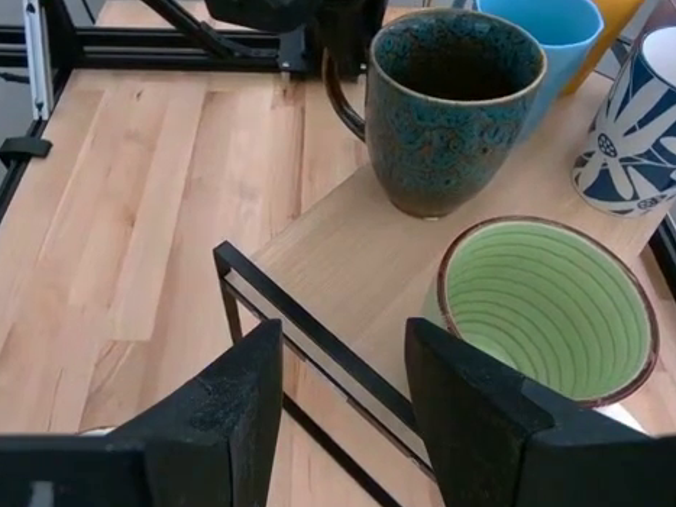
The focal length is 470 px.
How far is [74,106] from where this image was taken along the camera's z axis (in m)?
0.601

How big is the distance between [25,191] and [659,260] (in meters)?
0.718

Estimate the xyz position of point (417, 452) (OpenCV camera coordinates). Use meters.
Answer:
(0.043, 0.108, 0.256)

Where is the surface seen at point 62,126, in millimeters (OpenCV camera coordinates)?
(-356, -164, 580)

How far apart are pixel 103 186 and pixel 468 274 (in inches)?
18.22

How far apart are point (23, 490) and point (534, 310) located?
242mm

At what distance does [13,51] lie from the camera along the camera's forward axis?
65.5 cm

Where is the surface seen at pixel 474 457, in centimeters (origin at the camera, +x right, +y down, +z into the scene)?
(2.1, 3.2, 7.5)

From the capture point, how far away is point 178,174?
55.1 centimetres

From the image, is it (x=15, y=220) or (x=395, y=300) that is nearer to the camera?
(x=395, y=300)

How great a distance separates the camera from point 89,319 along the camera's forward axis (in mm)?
440

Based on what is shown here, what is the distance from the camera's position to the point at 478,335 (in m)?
0.270

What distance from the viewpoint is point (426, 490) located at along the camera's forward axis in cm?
38.7

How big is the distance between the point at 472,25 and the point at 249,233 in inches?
12.01

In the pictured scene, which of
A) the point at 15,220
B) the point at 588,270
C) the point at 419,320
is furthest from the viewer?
the point at 15,220

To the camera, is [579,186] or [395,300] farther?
[579,186]

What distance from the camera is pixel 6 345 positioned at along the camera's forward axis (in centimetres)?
41.7

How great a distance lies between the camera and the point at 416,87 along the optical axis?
325 millimetres

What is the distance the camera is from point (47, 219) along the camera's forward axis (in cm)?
50.0

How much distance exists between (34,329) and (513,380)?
0.479 m

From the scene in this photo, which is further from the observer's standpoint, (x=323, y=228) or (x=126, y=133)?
(x=126, y=133)

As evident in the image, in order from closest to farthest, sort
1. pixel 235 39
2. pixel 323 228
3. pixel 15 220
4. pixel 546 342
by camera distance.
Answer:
pixel 546 342 < pixel 323 228 < pixel 15 220 < pixel 235 39

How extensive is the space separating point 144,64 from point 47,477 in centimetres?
72.7
